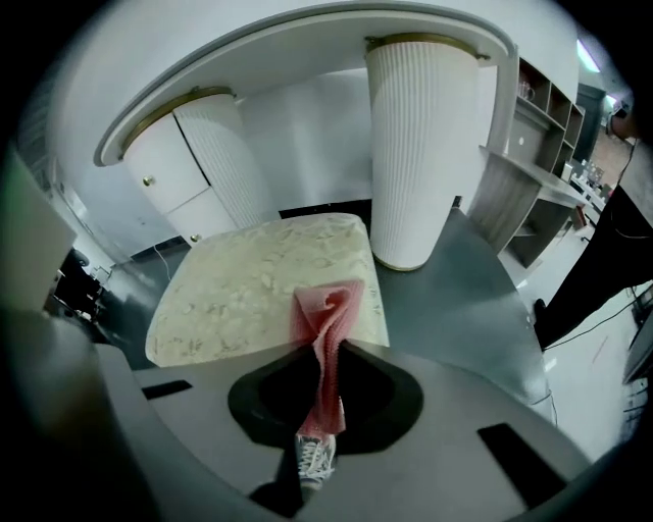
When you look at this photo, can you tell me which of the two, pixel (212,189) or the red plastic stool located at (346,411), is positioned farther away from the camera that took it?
no red plastic stool in view

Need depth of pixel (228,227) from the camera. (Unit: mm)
about 439 mm

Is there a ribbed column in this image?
yes

